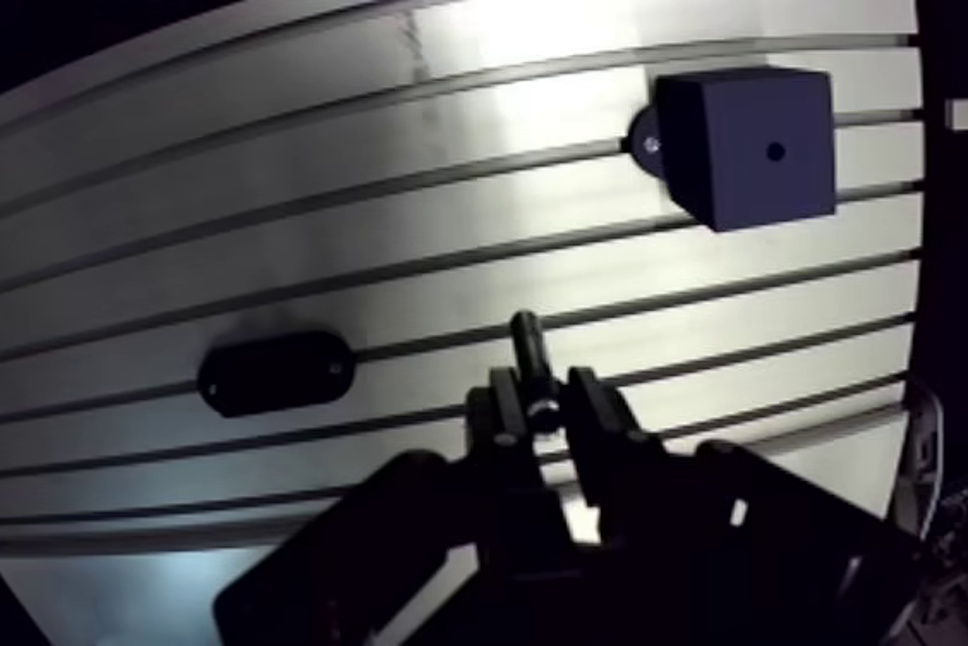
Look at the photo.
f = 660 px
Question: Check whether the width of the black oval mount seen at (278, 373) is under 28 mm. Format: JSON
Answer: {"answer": false}

